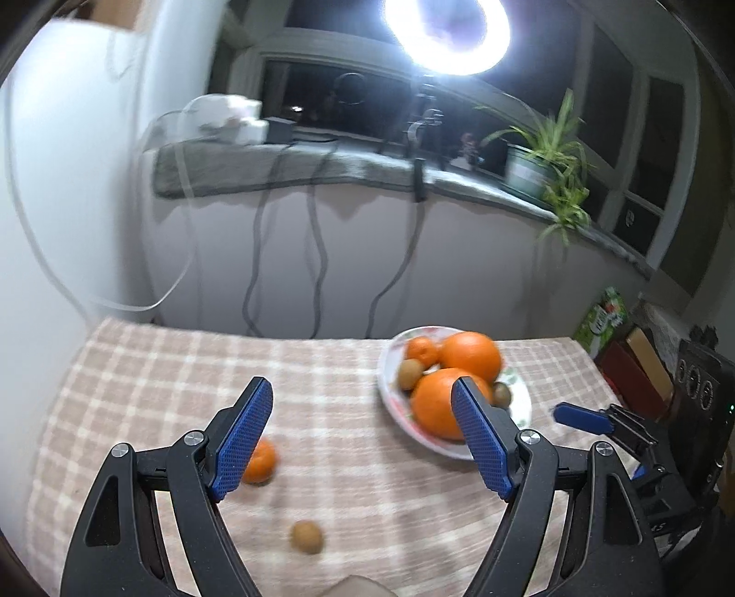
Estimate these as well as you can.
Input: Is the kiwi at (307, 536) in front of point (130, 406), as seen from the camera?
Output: Yes
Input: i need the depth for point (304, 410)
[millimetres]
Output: Looks like 252 millimetres.
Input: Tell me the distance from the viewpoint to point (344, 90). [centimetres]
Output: Depth: 89.6 centimetres.
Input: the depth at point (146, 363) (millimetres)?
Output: 239 millimetres.
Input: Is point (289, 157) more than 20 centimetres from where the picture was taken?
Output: Yes
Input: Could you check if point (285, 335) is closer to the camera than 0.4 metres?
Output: No
